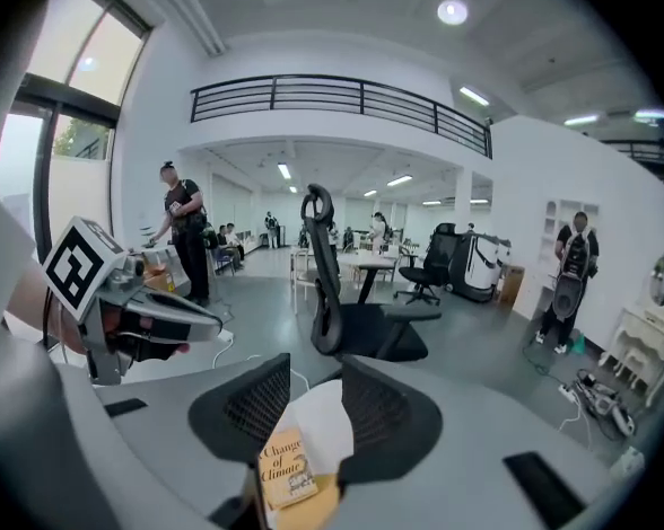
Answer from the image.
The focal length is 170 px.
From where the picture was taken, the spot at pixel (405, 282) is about 3194 mm away.
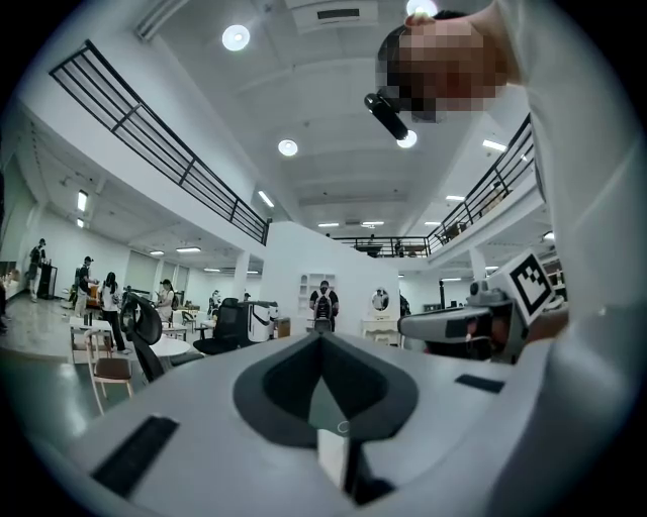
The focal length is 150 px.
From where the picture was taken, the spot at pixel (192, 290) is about 5977 mm away.
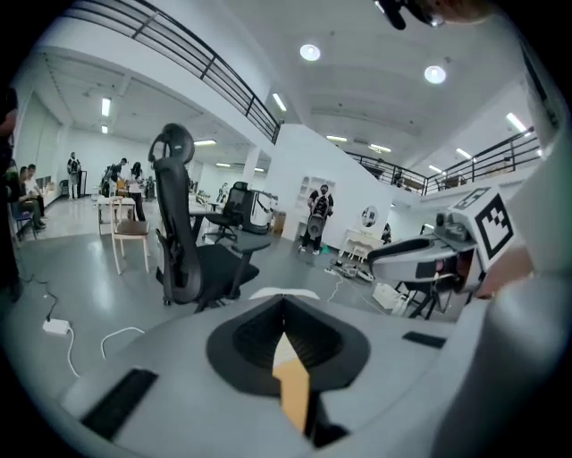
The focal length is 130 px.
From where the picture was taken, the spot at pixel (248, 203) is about 3214 mm away.
